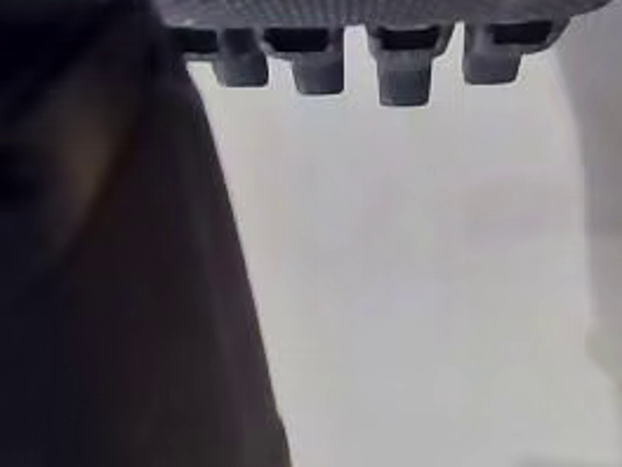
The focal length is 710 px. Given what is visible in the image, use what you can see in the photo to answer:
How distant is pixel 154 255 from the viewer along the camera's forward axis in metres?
0.06

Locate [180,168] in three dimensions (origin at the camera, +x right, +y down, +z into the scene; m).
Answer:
(-0.012, -0.006, 0.063)

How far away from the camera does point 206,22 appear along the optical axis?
10.1cm

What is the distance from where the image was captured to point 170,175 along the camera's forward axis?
60 millimetres

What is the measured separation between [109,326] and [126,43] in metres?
0.02

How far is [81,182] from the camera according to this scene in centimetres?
4.9

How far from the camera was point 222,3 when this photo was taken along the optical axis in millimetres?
87

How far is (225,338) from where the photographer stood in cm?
7.2

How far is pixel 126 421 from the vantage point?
2.21 inches

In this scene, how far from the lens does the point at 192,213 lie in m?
0.06

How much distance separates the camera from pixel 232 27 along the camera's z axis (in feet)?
0.36

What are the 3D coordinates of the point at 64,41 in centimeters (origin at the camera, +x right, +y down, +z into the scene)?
(-1.9, -1.5, 5.3)

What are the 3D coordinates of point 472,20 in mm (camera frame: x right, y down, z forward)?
(22, -28, 93)
